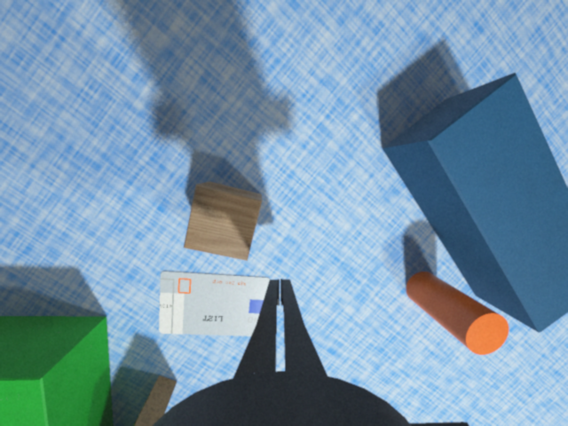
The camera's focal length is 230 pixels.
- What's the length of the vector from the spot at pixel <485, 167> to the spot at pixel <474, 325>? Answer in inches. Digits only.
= 4
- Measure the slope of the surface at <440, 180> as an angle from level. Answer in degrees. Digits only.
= 90
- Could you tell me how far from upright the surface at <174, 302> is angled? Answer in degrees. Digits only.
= 90
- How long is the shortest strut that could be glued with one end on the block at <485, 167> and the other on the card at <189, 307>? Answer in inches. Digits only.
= 5
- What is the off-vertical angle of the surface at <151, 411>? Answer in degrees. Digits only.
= 0
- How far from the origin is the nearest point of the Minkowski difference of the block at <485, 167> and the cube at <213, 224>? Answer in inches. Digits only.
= 4
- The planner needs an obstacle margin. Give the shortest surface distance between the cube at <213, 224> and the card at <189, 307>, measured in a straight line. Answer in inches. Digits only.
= 1
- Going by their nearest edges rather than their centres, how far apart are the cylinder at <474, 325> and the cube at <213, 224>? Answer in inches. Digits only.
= 6
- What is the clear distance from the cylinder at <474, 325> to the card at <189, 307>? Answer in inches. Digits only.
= 5
